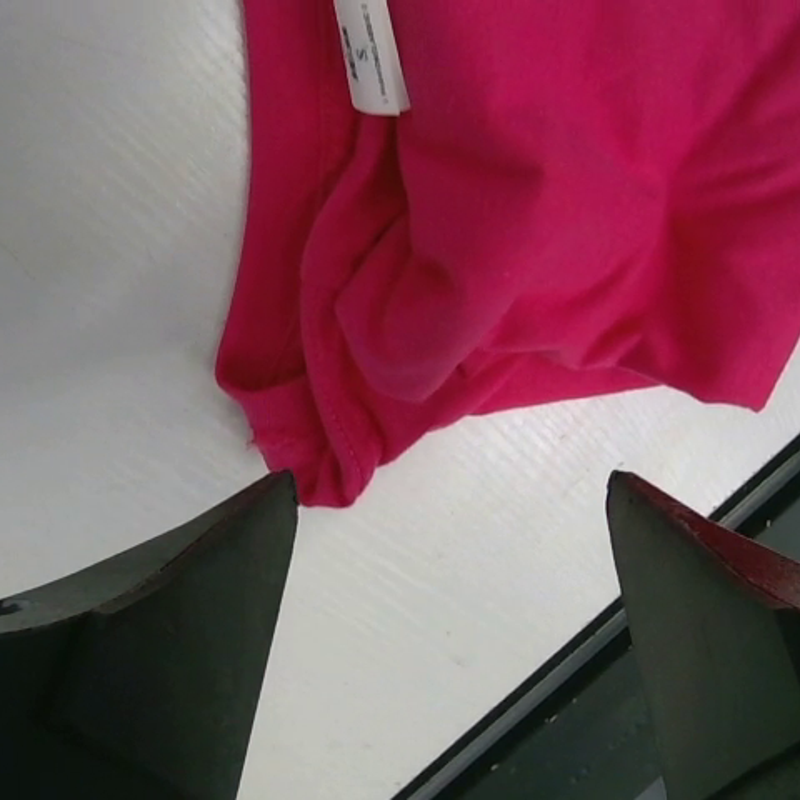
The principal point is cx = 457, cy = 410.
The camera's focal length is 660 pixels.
camera frame (x right, y down, z forward): where is the white label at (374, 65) relative to the fingertip point, in millimeters? (-16, -92, -8)
